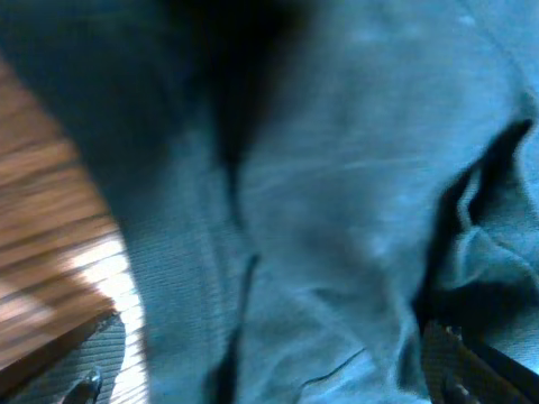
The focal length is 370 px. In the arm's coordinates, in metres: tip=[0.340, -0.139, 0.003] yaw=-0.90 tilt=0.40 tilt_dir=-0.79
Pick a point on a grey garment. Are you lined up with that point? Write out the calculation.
Grey garment: pixel (374, 141)
Going straight down, the gripper lands at: (252, 299)
Error right in the image ~ 0.034 m
Error up in the image ~ 0.046 m
Image right, in the arm's axes = (cos(yaw), sin(yaw)) = (cos(-0.90), sin(-0.90)) = (0.622, -0.783)
Image up, in the arm's axes = (-sin(yaw), cos(yaw)) = (0.783, 0.622)
Move = error right * image right + error up * image up = 0.034 * (0.622, -0.783) + 0.046 * (0.783, 0.622) = (0.057, 0.002) m
New position = tip + move = (0.340, -0.139) + (0.057, 0.002) = (0.397, -0.137) m
Length of the move = sqrt(0.057**2 + 0.002**2) = 0.057 m
Lined up (within 0.02 m)? 0.057 >= 0.02, so no
